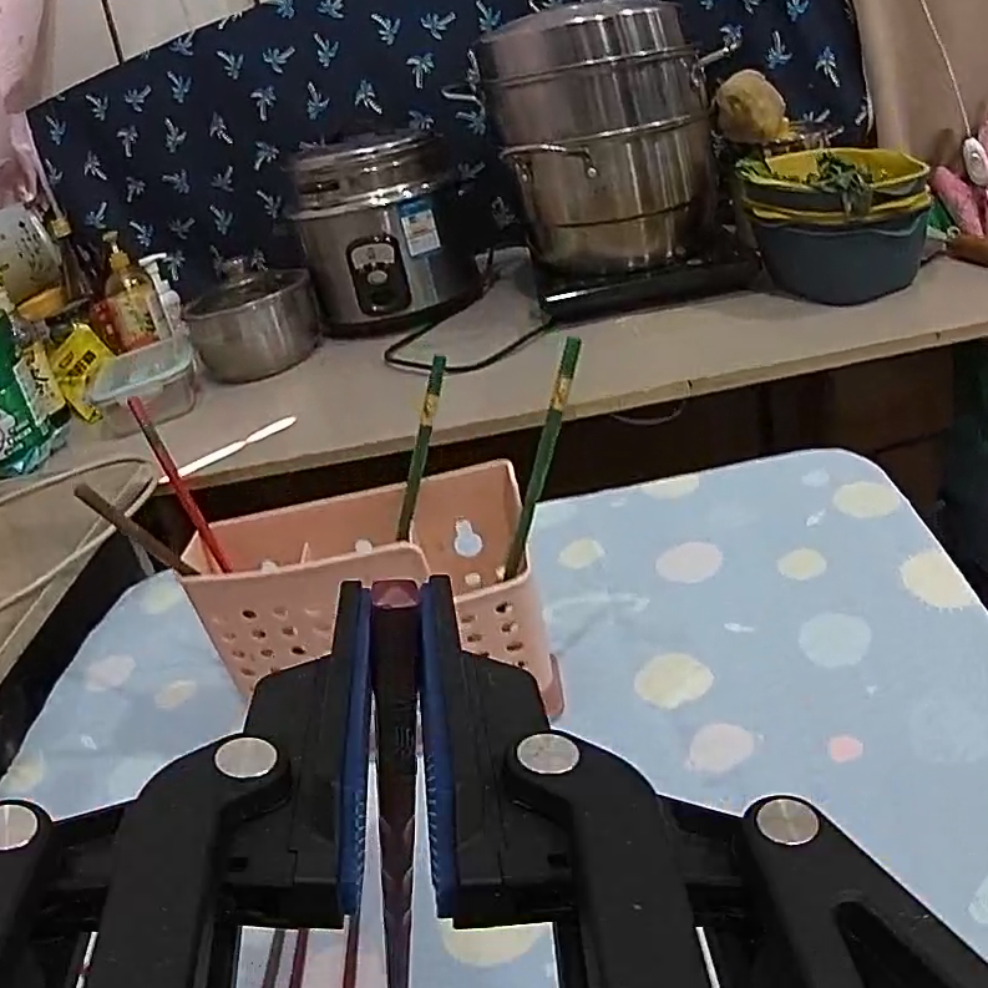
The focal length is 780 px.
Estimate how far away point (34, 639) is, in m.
0.61
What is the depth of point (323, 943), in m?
0.32
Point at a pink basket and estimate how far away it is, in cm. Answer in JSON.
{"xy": [270, 616], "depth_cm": 39.7}
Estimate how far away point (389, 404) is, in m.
0.84
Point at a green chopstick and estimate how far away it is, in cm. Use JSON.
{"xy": [568, 358], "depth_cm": 39.9}
